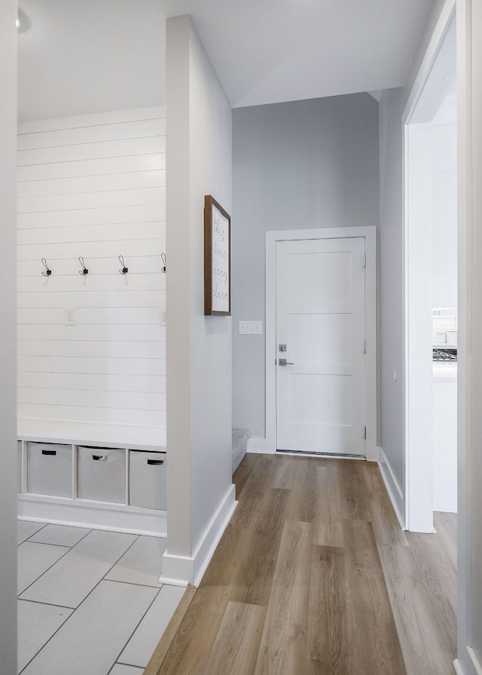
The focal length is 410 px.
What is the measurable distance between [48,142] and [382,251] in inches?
105

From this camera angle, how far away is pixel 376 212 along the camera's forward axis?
138 inches

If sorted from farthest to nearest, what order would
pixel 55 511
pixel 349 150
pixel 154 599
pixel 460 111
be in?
1. pixel 349 150
2. pixel 55 511
3. pixel 154 599
4. pixel 460 111

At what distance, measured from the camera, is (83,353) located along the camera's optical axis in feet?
9.63

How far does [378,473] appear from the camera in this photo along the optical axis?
10.7ft

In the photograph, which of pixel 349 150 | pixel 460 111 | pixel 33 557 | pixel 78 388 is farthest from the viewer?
pixel 349 150

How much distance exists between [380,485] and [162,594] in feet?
6.02

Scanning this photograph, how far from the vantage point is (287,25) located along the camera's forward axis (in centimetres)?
191

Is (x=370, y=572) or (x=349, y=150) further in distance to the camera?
(x=349, y=150)

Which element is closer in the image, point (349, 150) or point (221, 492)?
point (221, 492)

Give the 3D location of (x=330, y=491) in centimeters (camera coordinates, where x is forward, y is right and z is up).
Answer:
(289, 63, -108)

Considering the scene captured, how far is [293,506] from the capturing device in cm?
266

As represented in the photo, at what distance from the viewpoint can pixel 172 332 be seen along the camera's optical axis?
1.84 m

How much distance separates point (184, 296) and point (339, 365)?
2.15 meters

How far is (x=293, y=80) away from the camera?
2387 mm

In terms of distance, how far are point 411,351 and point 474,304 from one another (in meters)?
1.09

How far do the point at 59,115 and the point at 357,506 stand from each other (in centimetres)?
335

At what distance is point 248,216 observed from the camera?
3771 mm

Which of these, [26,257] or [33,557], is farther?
[26,257]

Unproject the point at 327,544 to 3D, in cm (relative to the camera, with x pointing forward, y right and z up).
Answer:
(219, 46, -110)

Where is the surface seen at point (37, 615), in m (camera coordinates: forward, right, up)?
(1.65, -0.82, -1.11)

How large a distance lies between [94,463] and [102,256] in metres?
1.39

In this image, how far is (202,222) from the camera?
2.04m
